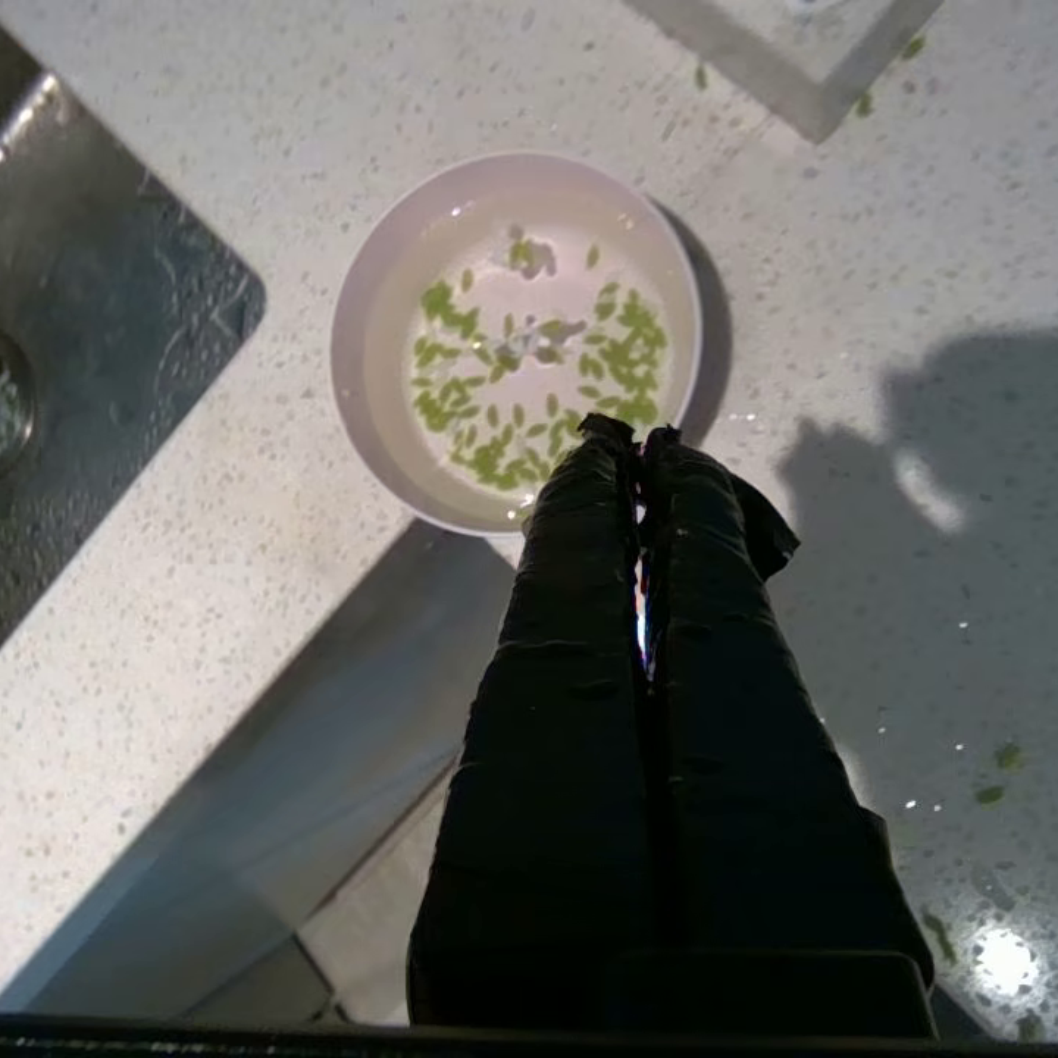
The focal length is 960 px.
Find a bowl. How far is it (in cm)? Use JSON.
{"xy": [517, 313], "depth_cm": 33.1}
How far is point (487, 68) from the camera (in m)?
0.352
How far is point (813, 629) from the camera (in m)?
0.319
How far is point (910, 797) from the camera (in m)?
0.311
